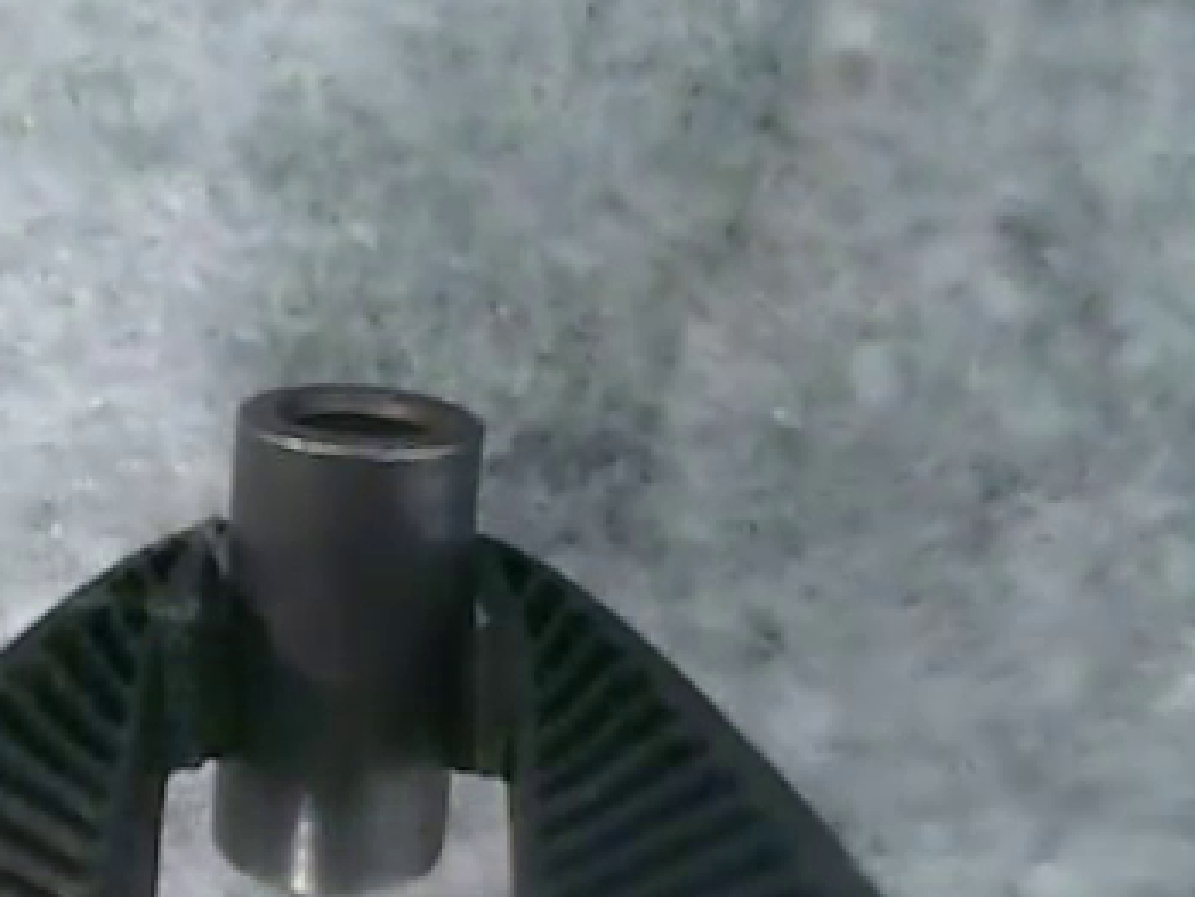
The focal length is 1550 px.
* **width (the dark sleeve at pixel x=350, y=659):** 1.8 cm
